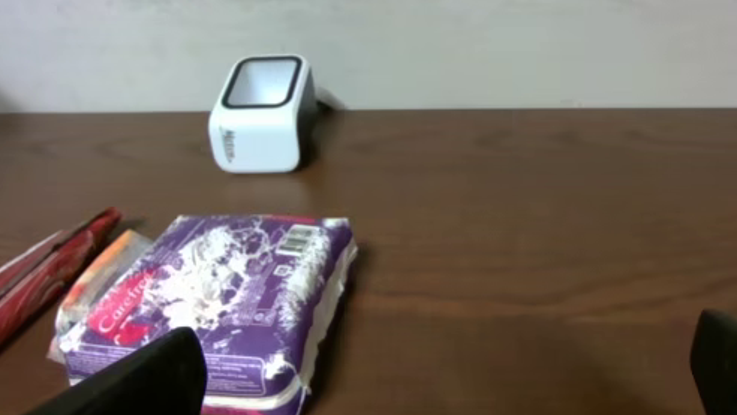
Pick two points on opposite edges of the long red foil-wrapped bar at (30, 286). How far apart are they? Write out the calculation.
Physical span ≈ 4.0 cm
Edges: (9, 263), (47, 305)
Span in the image = √((47 − 9)² + (305 − 263)²) = 57 px
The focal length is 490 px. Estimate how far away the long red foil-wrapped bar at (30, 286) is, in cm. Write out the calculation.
Distance from the camera = focal length × physical span / span in the image = 490 × 4.0 / 57 = 34.4 cm
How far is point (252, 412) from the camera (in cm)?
24.3
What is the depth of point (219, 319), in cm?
25.0
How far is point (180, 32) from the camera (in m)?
0.57
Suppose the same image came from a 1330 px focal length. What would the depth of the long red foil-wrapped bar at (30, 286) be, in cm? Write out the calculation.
Distance from the camera = focal length × physical span / span in the image = 1330 × 4.0 / 57 = 93.3 cm
